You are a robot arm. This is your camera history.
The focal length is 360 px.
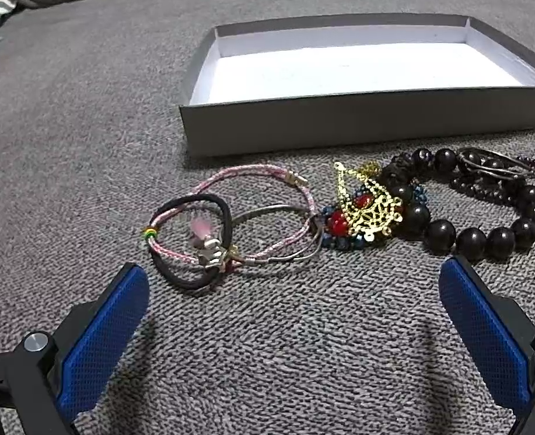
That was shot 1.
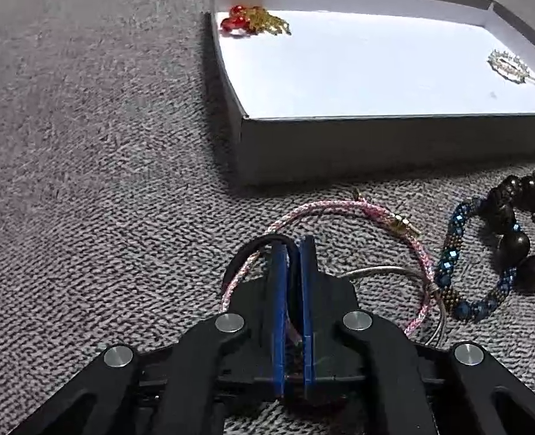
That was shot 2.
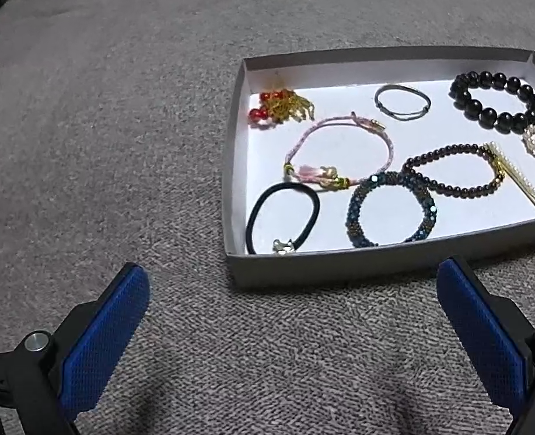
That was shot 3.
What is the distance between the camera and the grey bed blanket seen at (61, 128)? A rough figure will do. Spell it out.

Twenty-nine centimetres.

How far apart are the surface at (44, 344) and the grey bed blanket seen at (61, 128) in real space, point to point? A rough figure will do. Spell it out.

Twenty-nine centimetres.

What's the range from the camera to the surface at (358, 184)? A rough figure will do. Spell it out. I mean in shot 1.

Nineteen centimetres.

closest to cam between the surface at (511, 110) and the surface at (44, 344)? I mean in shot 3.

The surface at (44, 344).

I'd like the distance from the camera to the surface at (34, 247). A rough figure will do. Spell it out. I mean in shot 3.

Twenty-two centimetres.

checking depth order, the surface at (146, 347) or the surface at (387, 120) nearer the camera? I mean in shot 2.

The surface at (146, 347).

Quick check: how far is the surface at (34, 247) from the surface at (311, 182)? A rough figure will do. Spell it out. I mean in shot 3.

Twenty centimetres.

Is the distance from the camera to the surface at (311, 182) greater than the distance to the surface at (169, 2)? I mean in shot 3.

No.

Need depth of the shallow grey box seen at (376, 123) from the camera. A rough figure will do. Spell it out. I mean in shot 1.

Twenty centimetres.

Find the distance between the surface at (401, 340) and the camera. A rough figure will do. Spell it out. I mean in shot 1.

Twelve centimetres.

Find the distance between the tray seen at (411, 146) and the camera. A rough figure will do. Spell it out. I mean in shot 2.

Fourteen centimetres.

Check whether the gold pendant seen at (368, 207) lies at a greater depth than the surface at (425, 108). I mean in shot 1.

No.

